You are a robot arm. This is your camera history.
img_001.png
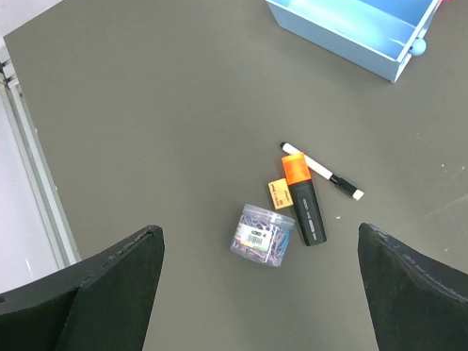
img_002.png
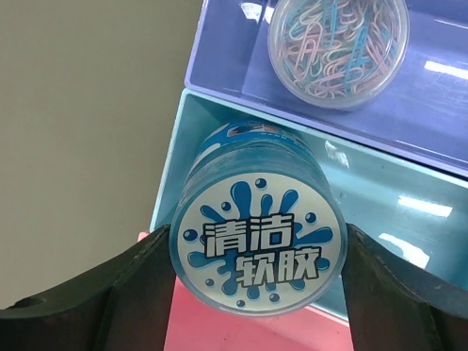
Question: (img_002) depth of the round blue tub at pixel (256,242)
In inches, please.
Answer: Approximately 5.0in.

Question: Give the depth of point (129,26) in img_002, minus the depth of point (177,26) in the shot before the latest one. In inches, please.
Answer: -10.5in.

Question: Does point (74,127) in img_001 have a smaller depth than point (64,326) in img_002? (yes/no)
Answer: No.

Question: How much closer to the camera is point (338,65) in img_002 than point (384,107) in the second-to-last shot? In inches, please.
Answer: 10.3in.

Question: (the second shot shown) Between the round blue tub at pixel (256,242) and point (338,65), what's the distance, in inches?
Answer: Approximately 3.6in.

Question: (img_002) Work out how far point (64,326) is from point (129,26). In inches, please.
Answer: Approximately 8.9in.

